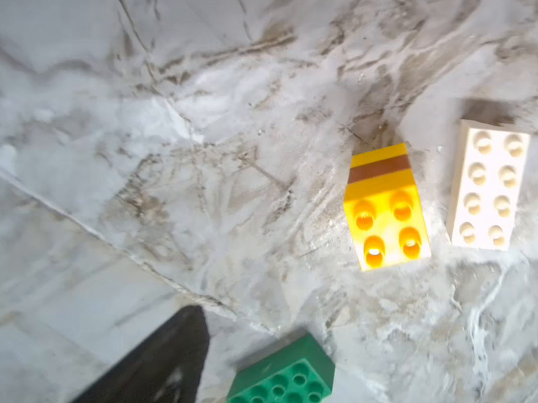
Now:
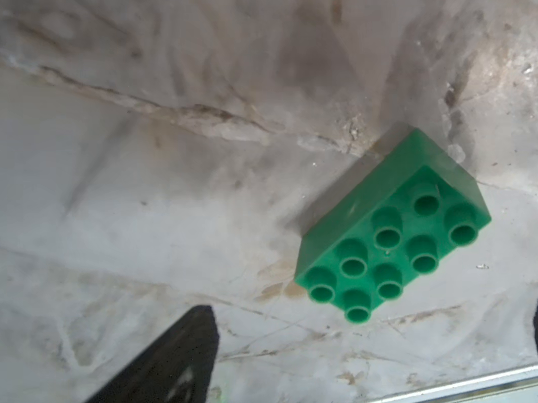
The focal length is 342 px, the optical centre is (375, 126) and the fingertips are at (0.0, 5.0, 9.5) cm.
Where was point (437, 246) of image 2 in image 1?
[302, 401]
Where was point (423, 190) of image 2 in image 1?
[299, 372]
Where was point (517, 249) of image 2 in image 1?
out of view
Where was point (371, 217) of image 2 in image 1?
[272, 378]
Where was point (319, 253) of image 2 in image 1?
[242, 389]
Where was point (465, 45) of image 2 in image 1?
[337, 304]
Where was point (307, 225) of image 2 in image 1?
[241, 367]
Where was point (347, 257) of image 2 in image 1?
[256, 395]
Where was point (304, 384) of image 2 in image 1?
out of view
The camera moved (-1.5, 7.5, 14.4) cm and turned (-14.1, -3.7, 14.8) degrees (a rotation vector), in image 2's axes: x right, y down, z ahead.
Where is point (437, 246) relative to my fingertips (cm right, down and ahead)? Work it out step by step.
In image 1: (302, 401)
Lens distortion: small, but non-square pixels can throw off triangulation
Depth by eye ≈ 11.2 cm
Right of the camera ≈ 2.0 cm
Down from the camera ≈ 3.7 cm
From the fingertips = (right, down, depth) − fingertips = (2.0, 3.7, 11.2) − (0.0, 5.0, 9.5) = (2.0, -1.3, 1.7) cm
Is that point where the fingertips would close? no
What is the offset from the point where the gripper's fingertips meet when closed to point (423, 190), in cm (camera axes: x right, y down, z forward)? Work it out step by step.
In image 1: (299, 372)
Lens distortion: small, but non-square pixels can throw off triangulation
Depth by eye ≈ 10.1 cm
Right of the camera = (x − centre x) × depth / focal length = (423 − 375) × 10.1 / 342 = 1.4 cm
Down from the camera = (y − centre y) × depth / focal length = (190 − 126) × 10.1 / 342 = 1.9 cm
From the fingertips = (right, down, depth) − fingertips = (1.4, 1.9, 10.1) − (0.0, 5.0, 9.5) = (1.4, -3.1, 0.6) cm
Is that point where the fingertips would close? no
